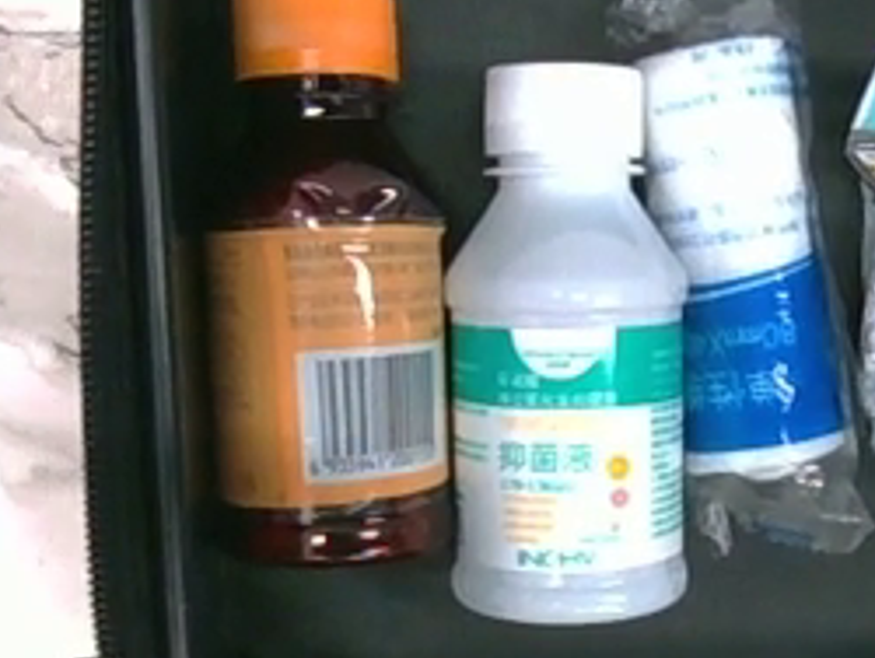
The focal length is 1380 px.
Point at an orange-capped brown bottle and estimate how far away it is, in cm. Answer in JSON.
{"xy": [323, 246], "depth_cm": 23.2}
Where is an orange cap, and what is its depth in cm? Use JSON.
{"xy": [299, 26], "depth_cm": 23.3}
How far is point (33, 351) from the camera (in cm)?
27.3
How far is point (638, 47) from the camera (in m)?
0.26
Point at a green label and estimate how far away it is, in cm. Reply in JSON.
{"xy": [502, 362], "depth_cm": 24.2}
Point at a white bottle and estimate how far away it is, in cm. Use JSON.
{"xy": [565, 288], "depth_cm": 24.1}
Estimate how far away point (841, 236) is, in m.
0.29
